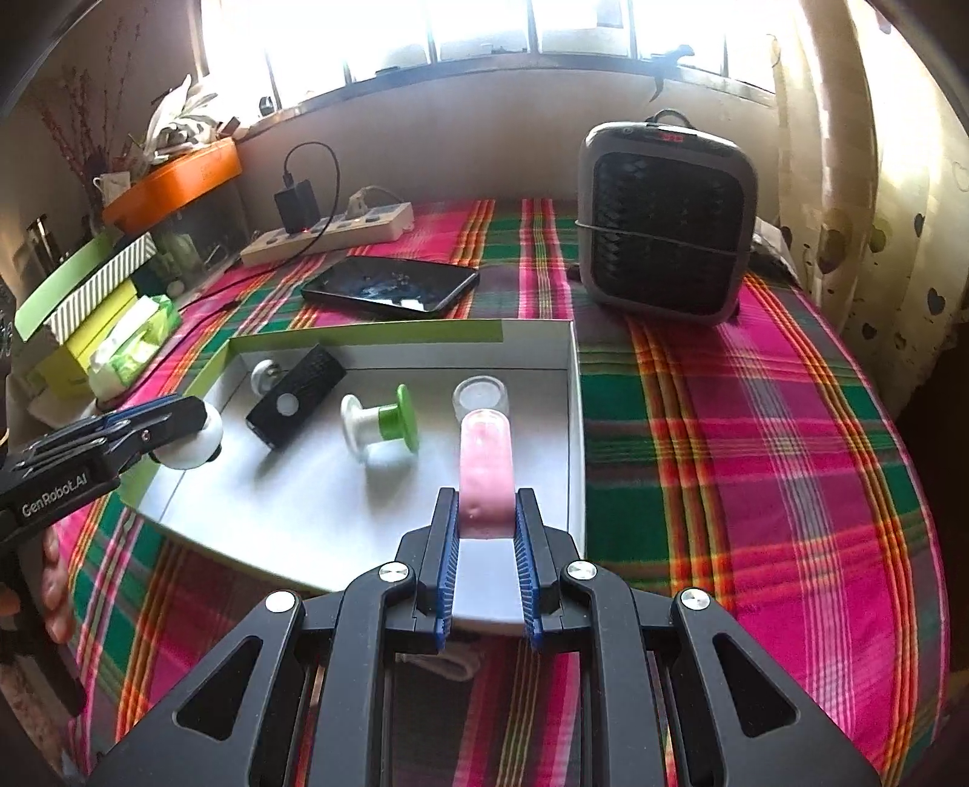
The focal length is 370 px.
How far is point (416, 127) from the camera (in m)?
0.419
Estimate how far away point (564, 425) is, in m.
0.184
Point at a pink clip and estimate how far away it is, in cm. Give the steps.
Pixel: (486, 501)
Edge pixels: (459, 474), (512, 474)
Span in the image = 512 - 459 = 53 px
Actual span ~ 1.7 cm
Distance = focal length * actual span / span in the image = 370 * 1.7 / 53 = 11.9 cm
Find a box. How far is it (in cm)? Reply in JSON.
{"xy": [301, 514], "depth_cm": 16.4}
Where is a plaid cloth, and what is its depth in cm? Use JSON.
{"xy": [748, 468], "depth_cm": 15.3}
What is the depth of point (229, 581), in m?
0.141
